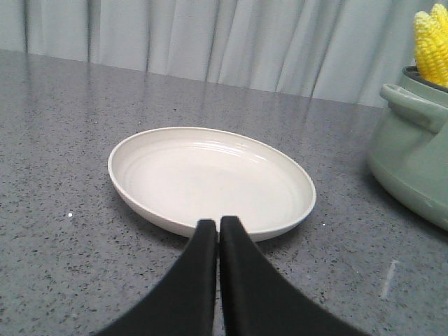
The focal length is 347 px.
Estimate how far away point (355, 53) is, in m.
0.744
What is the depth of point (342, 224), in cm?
33.6
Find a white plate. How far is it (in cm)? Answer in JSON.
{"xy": [211, 176], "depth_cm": 36.1}
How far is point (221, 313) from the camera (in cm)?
22.0
